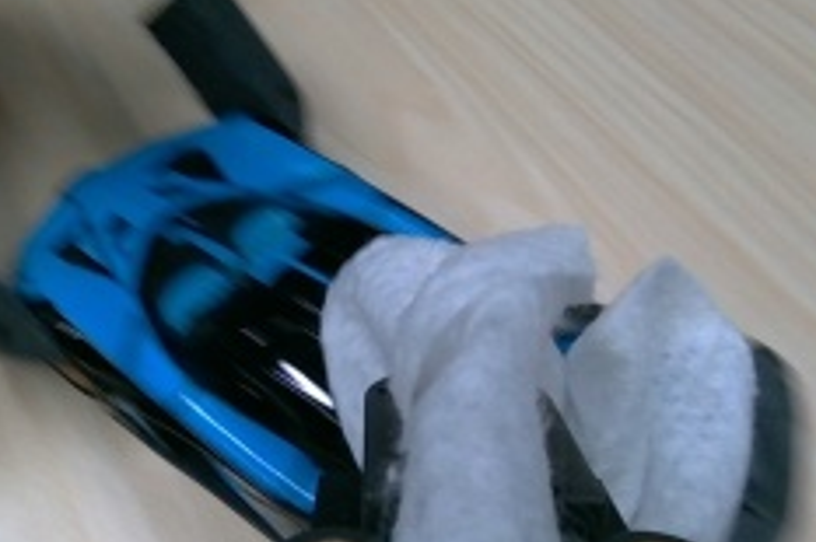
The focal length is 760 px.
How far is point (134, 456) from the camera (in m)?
0.148
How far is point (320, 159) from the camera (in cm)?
15.8
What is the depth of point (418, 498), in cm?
7.6
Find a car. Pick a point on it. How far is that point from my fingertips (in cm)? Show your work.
Where the fingertips would meet: pixel (433, 421), depth ~ 11.2 cm
Car: pixel (190, 246), depth ~ 14.6 cm
Ahead = object depth - fingertip depth = 14.6 - 11.2 = 3.4 cm
Right of the fingertips ~ -4.4 cm
Down from the fingertips ~ -3.2 cm
Distance = sqrt(ahead**2 + right**2 + down**2) = sqrt(3.4**2 + (-4.4)**2 + (-3.2)**2) = 6.4 cm
